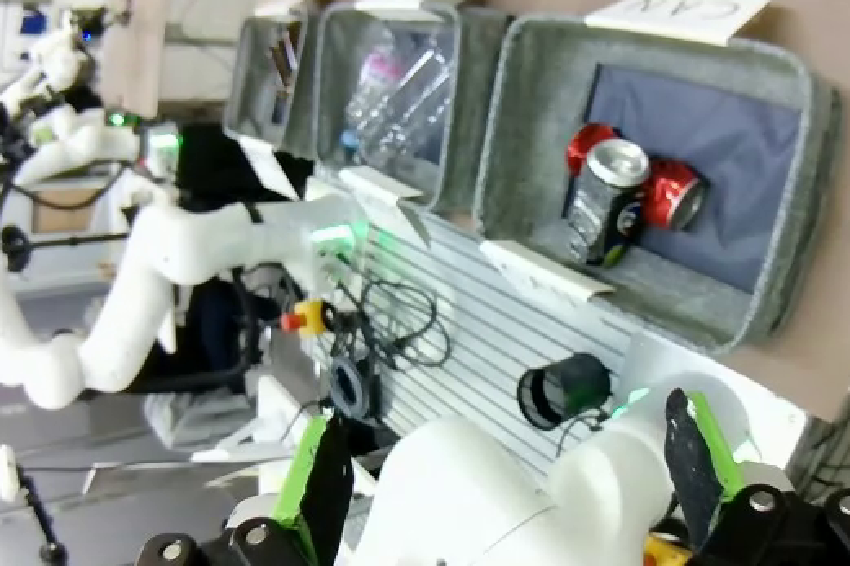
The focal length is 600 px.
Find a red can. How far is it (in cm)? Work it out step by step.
Location: (671, 196)
Edge pixels: (660, 228), (684, 163)
Apparent size = sqrt((684 - 660)^2 + (228 - 163)^2) = 69 px
Actual size ≈ 6.0 cm
Distance = focal length * actual size / apparent size = 600 * 6.0 / 69 = 52.2 cm
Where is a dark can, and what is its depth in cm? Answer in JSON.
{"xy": [609, 209], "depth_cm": 48.6}
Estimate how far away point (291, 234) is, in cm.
106.8
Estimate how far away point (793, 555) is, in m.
0.088
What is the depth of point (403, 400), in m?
1.116
